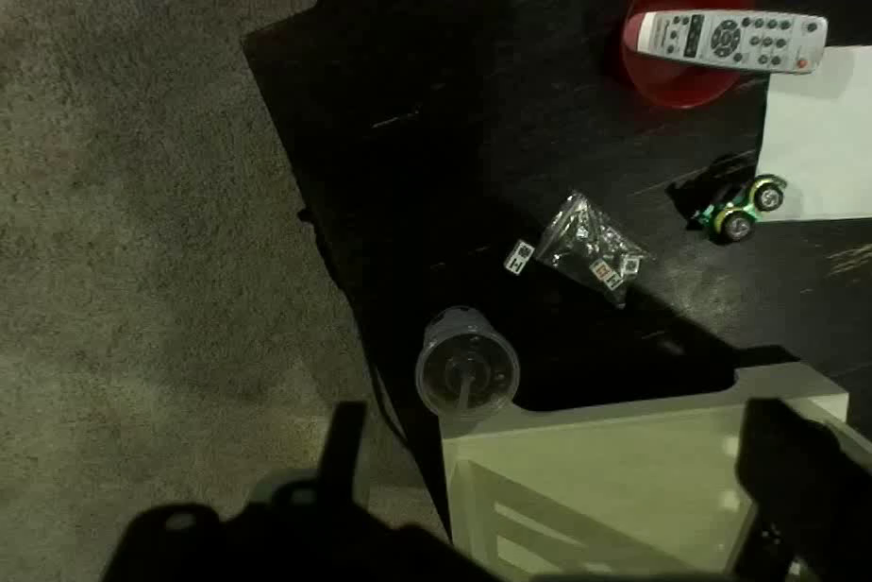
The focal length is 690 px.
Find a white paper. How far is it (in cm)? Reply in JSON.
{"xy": [848, 111], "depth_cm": 69.2}
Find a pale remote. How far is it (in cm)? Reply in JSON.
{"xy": [727, 39], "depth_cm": 60.9}
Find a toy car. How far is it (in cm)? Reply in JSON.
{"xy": [747, 199], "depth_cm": 66.5}
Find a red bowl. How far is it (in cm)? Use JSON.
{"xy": [680, 86], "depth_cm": 65.7}
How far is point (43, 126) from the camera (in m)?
1.060
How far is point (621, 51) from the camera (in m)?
0.634
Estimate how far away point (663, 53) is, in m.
0.630
